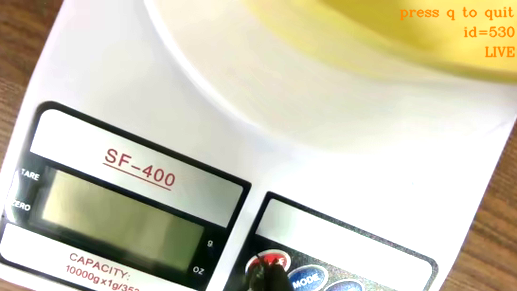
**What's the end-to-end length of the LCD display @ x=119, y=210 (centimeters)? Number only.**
5.0

